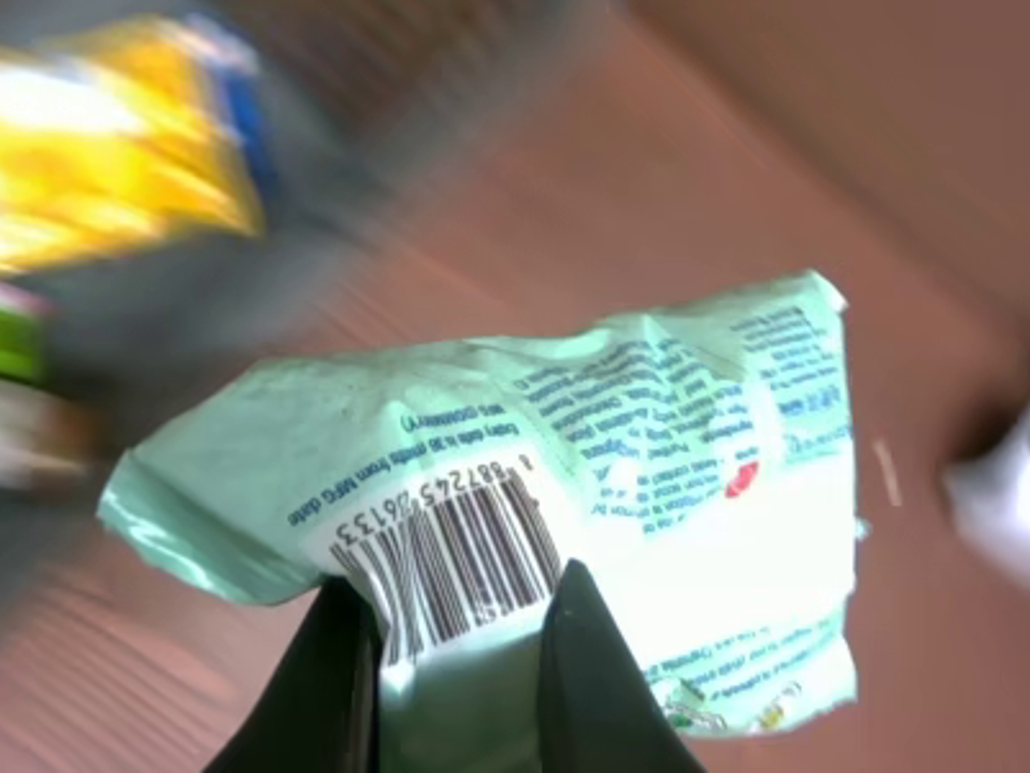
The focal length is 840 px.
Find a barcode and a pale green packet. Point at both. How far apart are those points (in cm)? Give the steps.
Barcode: at (461, 566), depth ≈ 7.8 cm
Pale green packet: at (633, 448), depth ≈ 9.1 cm
Difference in the image plane ≈ 2.1 cm
Depth difference = 9.1 - 7.8 = 1.3 cm
Total distance = √(difference in the image plane² + depth difference²) = √(2.1² + 1.3²) = 2.5 cm
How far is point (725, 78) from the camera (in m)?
0.65
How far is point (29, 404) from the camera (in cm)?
41.6
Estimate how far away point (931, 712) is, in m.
0.57
